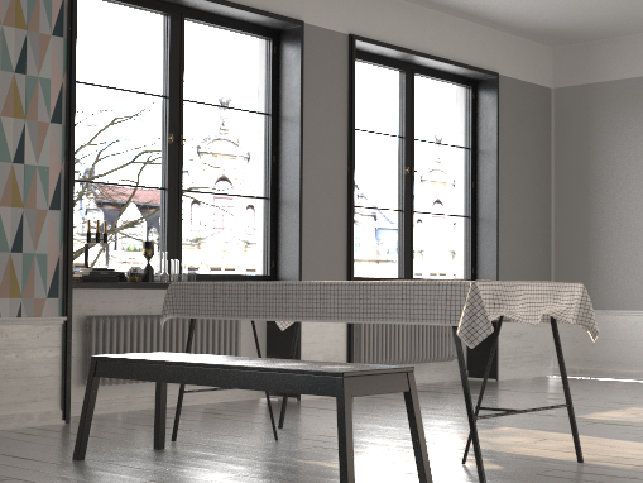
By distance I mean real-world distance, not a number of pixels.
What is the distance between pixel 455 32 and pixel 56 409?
179 inches

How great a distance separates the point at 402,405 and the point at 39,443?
253 centimetres

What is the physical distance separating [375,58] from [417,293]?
179 inches

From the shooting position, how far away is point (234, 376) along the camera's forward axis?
14.3 ft

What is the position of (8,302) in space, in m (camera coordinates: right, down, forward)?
(-1.68, 0.33, 6.26)

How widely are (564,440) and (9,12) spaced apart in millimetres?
3752

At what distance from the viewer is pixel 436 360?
9.14 meters

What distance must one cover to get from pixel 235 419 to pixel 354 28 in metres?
3.17

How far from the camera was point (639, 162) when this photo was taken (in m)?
9.44

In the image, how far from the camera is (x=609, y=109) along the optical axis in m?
9.67

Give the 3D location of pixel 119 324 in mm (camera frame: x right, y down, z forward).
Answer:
(-1218, 504, 6974)

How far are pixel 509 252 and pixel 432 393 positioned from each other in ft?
6.25

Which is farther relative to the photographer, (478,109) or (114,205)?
(114,205)

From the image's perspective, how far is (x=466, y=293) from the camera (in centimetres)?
430

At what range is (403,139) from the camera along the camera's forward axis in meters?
8.92

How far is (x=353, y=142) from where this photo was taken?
8.15 metres

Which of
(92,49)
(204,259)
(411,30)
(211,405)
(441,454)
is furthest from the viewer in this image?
(204,259)

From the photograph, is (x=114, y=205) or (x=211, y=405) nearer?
(x=211, y=405)

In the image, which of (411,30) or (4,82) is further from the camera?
(411,30)

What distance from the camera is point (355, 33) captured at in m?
8.25

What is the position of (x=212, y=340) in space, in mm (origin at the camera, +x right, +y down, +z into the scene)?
(-710, 657, 7516)

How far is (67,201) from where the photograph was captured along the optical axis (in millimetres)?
6503

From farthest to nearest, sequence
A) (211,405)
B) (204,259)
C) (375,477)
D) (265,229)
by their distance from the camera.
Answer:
(204,259) → (265,229) → (211,405) → (375,477)
